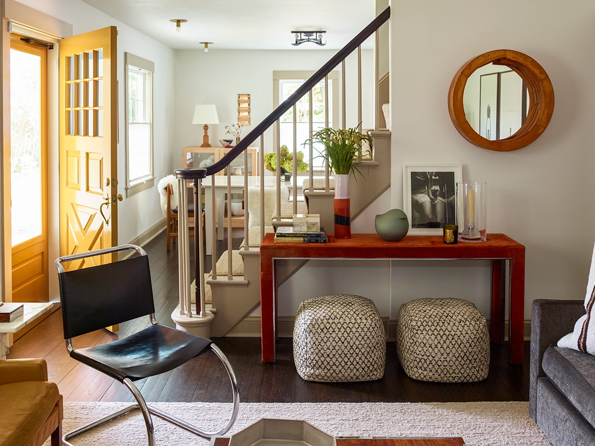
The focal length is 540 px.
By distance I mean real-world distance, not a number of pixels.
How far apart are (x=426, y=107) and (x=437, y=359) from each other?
4.89 ft

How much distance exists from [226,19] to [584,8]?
137 inches

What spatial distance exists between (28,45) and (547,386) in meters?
3.71

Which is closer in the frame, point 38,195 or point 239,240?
point 38,195

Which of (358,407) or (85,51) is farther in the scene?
(85,51)

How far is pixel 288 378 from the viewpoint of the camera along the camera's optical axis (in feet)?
9.37

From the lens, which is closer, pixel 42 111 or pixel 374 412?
pixel 374 412

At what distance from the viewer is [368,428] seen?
2315 millimetres

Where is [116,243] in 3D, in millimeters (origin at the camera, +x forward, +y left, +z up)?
(3540, 1189, -136)

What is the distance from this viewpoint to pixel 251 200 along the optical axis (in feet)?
16.9

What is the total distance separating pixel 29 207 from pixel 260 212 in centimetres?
182

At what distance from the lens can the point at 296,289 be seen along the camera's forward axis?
3.40 meters

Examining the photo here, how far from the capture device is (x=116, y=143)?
3470mm

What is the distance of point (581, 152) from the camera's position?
3267mm

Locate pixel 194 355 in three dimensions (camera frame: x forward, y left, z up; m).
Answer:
(2.16, 0.41, -0.53)

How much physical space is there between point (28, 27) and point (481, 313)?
3345mm

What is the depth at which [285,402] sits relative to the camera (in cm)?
258

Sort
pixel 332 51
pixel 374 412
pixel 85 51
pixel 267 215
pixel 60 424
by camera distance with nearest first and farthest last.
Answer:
1. pixel 60 424
2. pixel 374 412
3. pixel 85 51
4. pixel 267 215
5. pixel 332 51

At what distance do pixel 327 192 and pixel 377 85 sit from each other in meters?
0.75

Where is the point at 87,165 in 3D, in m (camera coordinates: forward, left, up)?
(3.78, 1.47, 0.40)

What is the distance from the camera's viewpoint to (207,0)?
467 centimetres

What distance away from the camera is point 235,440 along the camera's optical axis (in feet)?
4.64

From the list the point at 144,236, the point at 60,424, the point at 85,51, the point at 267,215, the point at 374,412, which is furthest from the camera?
the point at 144,236
